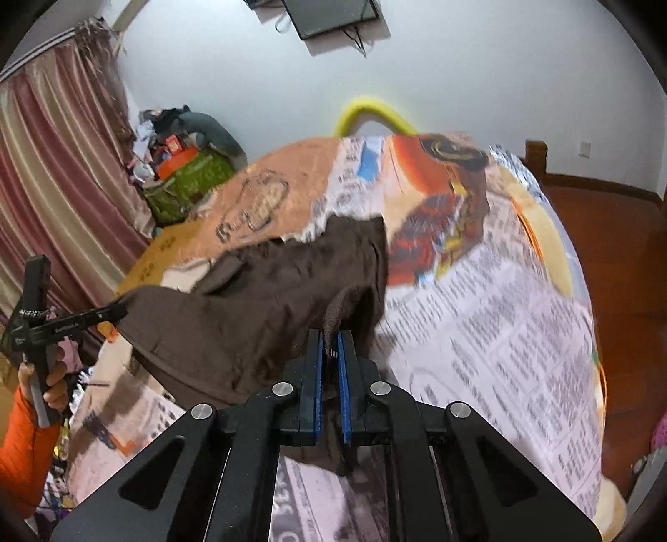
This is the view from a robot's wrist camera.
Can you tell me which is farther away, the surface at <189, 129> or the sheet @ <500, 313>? The surface at <189, 129>.
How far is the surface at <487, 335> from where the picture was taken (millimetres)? Roughly 170 millimetres.
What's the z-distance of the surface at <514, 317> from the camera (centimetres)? Roughly 16.3 centimetres.
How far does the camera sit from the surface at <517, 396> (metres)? Roughly 0.127 metres.
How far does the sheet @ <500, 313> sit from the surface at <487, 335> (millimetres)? Roughly 23 millimetres.
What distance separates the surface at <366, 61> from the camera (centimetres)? Roughly 90.6 centimetres.
